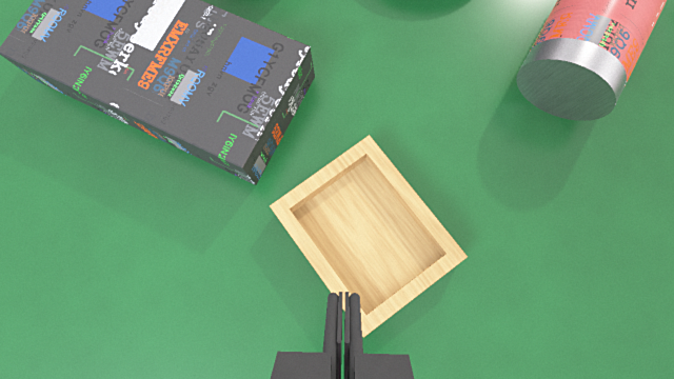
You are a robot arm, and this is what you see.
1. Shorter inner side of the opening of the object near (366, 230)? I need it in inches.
2 inches
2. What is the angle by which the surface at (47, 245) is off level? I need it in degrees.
0°
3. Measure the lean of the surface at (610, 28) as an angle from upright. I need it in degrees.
87°
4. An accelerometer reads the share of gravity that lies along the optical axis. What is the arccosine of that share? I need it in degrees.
14°
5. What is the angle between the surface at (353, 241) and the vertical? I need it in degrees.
90°
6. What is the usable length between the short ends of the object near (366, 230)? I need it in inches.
3 inches
